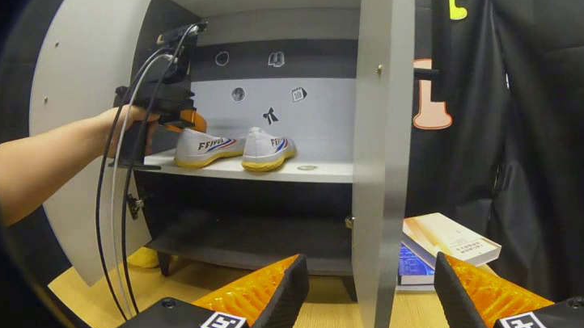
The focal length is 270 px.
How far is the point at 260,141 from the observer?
410mm

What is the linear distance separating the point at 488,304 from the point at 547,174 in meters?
0.87

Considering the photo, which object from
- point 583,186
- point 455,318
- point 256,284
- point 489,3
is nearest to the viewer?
point 455,318

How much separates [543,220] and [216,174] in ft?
3.26

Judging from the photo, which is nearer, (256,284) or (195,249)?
(256,284)

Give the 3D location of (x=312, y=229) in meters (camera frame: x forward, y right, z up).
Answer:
(0.578, 0.041, -0.169)

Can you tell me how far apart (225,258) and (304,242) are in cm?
17.0

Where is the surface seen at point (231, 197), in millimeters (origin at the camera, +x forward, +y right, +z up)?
(718, -175, -106)

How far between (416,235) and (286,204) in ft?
1.17

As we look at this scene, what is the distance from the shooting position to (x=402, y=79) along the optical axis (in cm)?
13.0

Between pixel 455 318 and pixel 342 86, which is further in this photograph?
pixel 342 86

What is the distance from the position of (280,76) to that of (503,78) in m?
0.85

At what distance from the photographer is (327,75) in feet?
2.07

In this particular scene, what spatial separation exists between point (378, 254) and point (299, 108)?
552mm

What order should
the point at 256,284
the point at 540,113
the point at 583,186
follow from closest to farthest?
the point at 256,284, the point at 583,186, the point at 540,113

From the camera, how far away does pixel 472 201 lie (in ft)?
2.77

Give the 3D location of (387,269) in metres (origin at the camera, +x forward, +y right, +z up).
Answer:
(0.164, 0.064, -0.089)

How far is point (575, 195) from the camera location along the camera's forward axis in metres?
0.40

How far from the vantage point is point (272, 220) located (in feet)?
2.09

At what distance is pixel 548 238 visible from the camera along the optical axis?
1.684 ft

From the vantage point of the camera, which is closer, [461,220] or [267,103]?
[267,103]

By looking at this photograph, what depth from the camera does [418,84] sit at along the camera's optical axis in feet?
2.68

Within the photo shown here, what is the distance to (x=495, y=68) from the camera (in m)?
0.72
